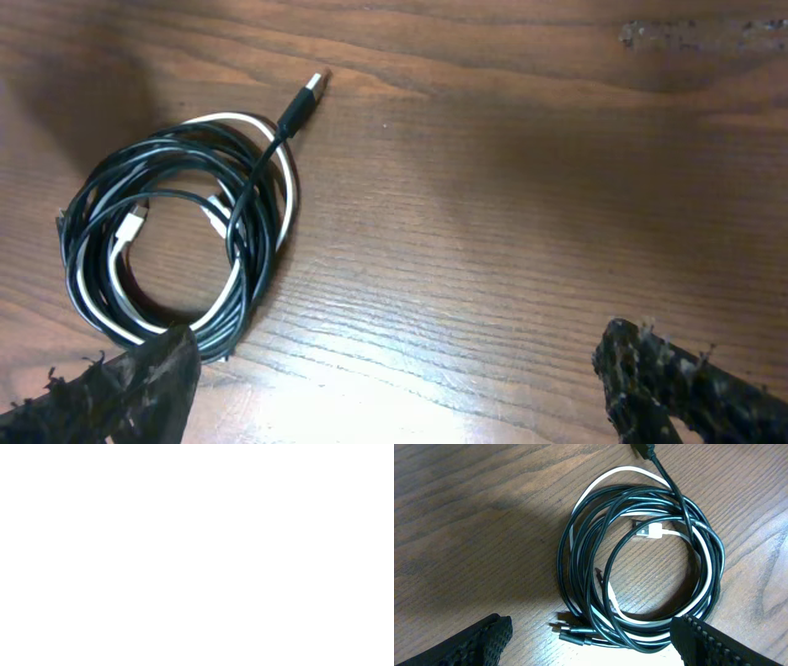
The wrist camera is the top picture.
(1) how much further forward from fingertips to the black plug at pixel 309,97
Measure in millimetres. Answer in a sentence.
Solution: Ignoring sideways offset, the black plug at pixel 309,97 is ahead of the fingertips along the approach axis by 172 millimetres.
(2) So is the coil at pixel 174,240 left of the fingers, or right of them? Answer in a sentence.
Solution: Relative to my fingers, the coil at pixel 174,240 is on my left.
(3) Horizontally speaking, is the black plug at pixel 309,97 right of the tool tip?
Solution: No.
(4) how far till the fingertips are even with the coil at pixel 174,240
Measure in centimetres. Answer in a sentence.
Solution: Looking down the gripper's axis, the fingertips are behind the coil at pixel 174,240 by 15.4 centimetres.
